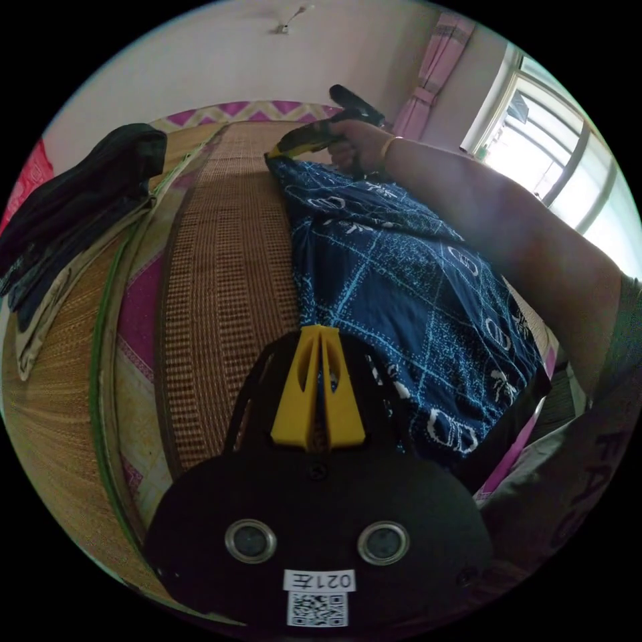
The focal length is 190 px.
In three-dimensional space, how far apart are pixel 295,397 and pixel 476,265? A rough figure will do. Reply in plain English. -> Just about 43cm.
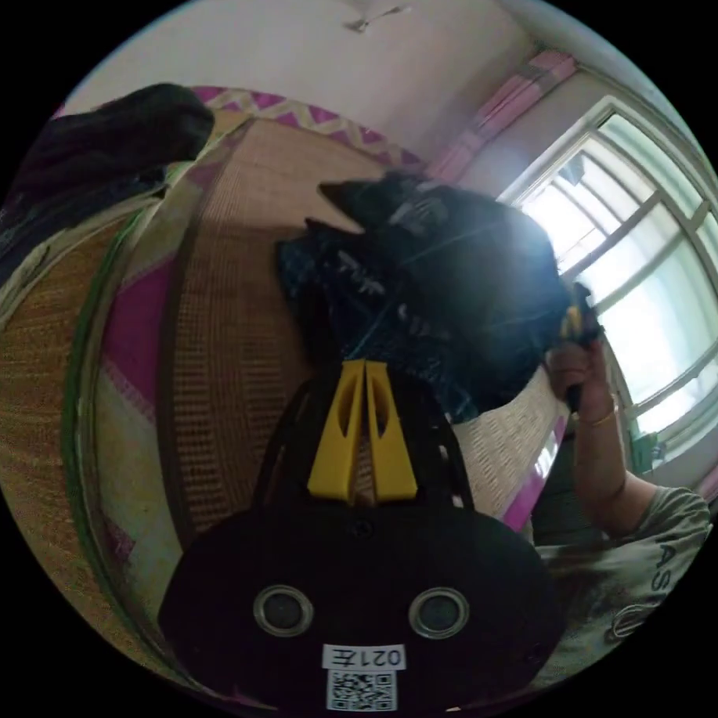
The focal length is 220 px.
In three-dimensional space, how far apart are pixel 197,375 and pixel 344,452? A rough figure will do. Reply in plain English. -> Just about 15cm.
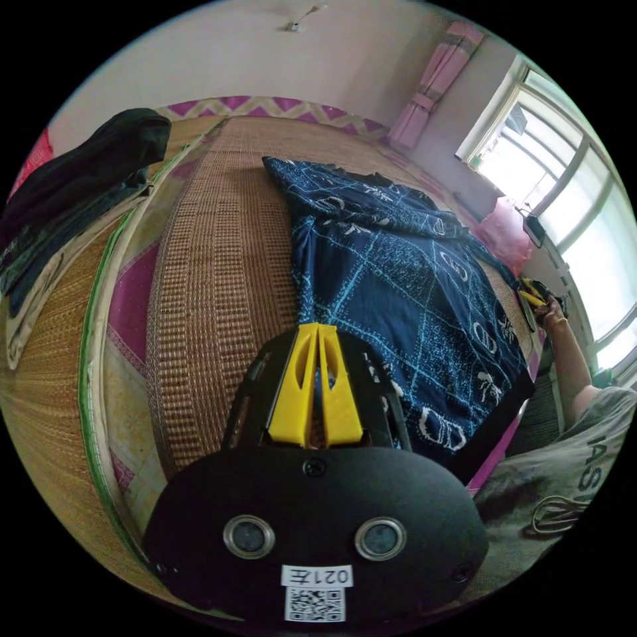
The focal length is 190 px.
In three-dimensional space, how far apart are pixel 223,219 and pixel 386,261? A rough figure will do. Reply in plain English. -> Just about 24cm.
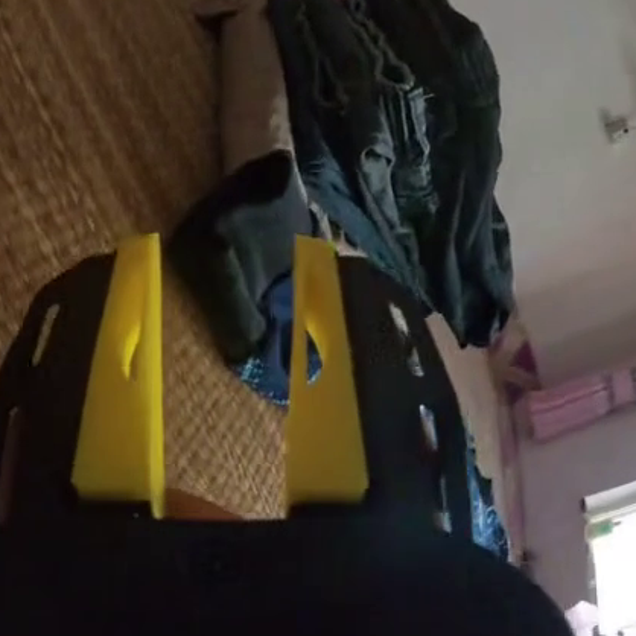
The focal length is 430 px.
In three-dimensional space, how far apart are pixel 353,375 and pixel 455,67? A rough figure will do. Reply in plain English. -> Just about 27cm.
